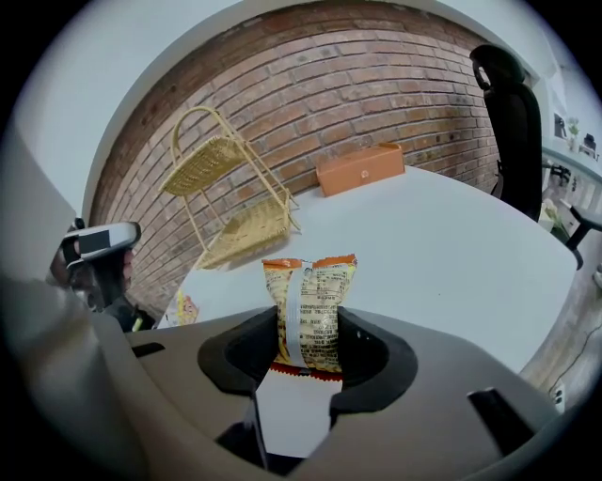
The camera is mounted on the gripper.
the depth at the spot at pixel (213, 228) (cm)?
I'd estimate 57.8 cm.
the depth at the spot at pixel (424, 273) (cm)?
I'd estimate 12.5 cm.
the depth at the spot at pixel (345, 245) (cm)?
I'd estimate 21.3 cm.
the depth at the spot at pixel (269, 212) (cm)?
I'd estimate 41.9 cm.
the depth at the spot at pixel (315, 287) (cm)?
I'd estimate 9.5 cm.
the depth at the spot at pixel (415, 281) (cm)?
I'd estimate 12.5 cm.
